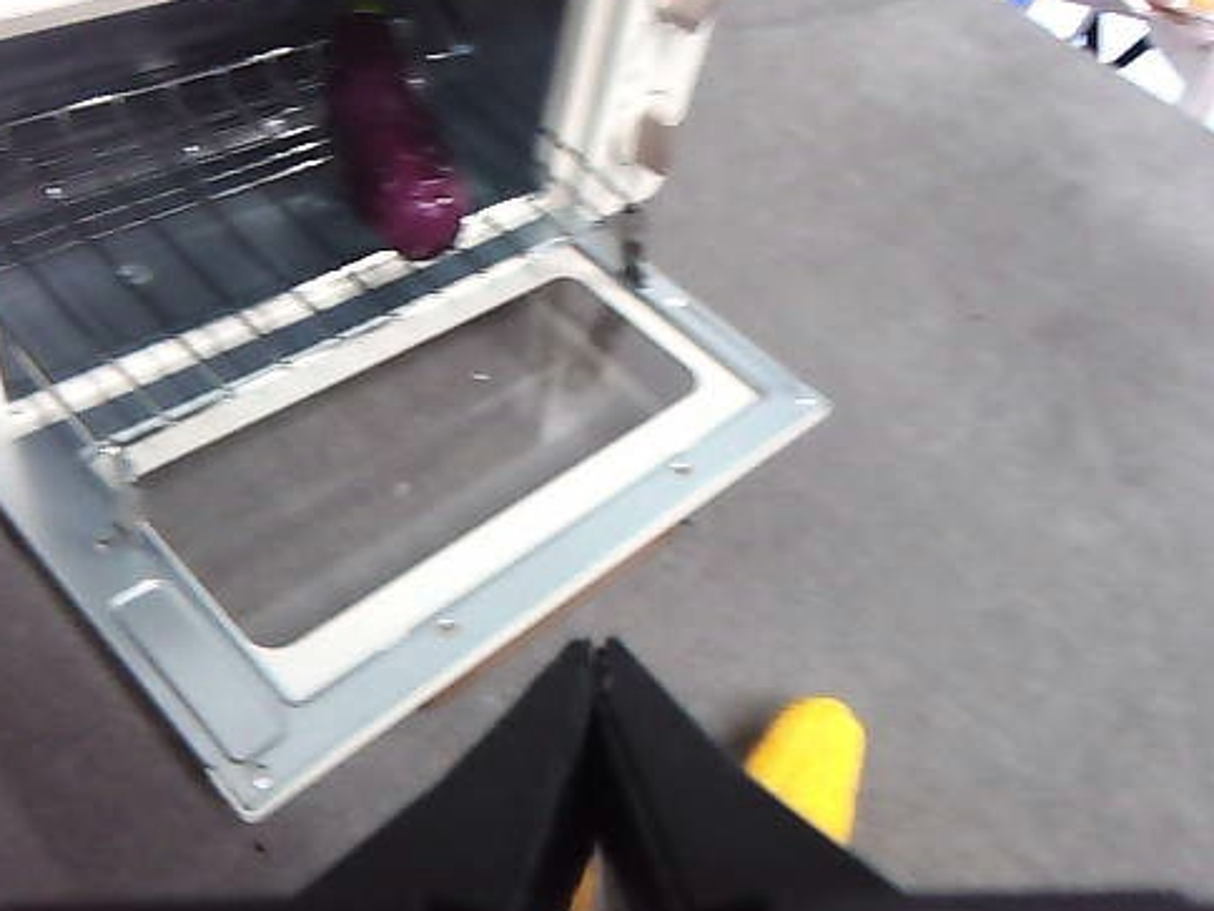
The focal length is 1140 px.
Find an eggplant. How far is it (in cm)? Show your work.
Location: (405, 184)
Edge pixels: (339, 159), (432, 116)
Span in pixels = √((432 − 339)² + (159 − 116)²) = 102 px
True span ≈ 4.2 cm
Distance = focal length × true span / span in pixels = 1140 × 4.2 / 102 = 46.9 cm
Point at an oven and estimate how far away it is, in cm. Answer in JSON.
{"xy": [309, 458], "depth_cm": 47.6}
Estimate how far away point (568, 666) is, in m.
0.121
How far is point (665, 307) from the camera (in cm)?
51.2
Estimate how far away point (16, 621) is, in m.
0.401
